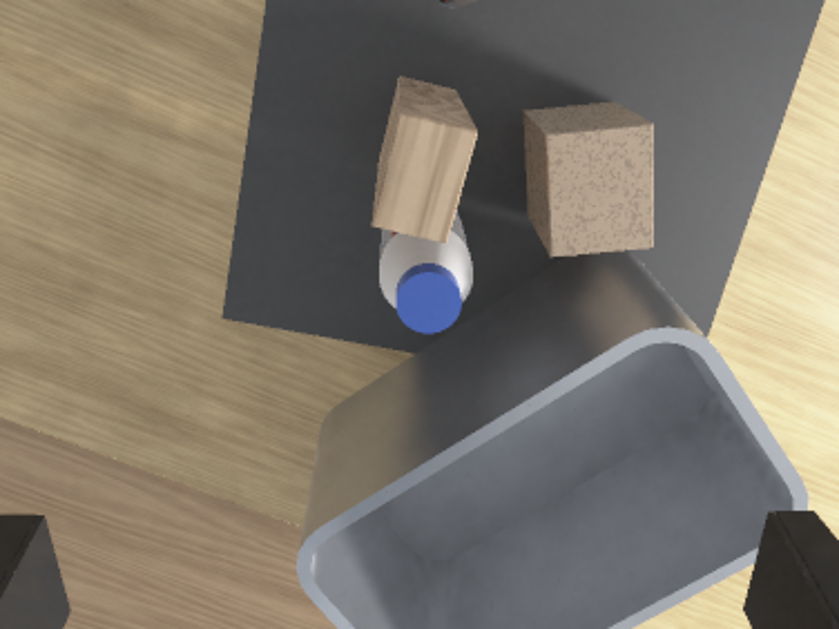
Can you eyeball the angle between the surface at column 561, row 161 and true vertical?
89°

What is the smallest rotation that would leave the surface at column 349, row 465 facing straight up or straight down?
90°

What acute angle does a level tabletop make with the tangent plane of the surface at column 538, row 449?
0°

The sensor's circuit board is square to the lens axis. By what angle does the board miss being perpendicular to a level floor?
67°

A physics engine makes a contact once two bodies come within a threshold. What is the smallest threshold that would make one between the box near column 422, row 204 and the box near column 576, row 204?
4.0 cm

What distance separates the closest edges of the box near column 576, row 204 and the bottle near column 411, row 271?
4.0 cm

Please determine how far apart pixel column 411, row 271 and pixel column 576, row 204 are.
9.2 cm

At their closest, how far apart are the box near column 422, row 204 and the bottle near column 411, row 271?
1.1 cm

